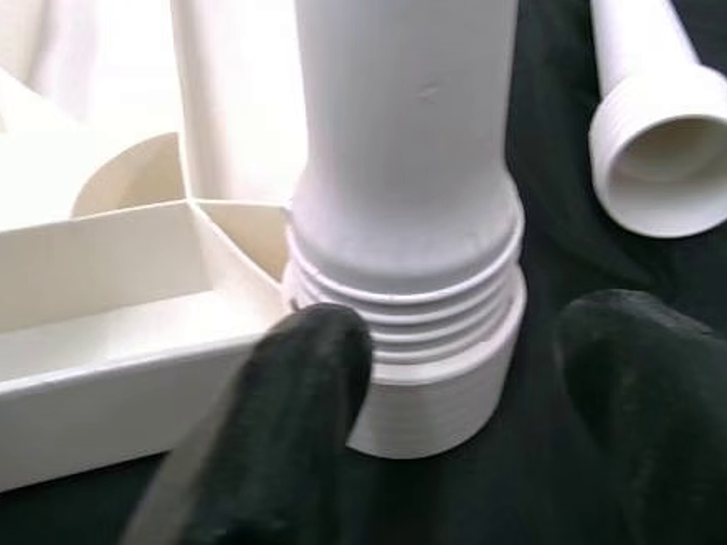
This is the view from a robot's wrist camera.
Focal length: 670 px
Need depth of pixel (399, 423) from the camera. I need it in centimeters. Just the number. 12.9
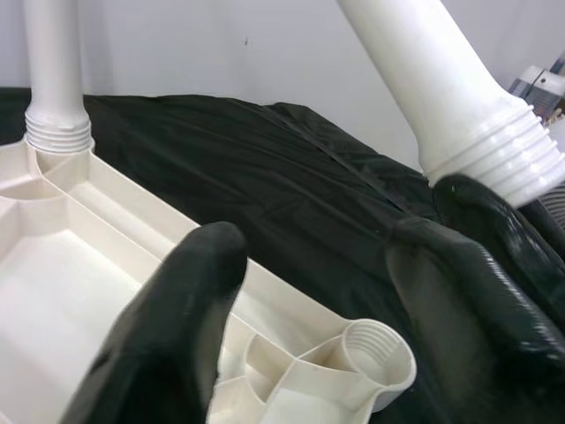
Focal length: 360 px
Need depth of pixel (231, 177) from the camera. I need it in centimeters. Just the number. 46.8
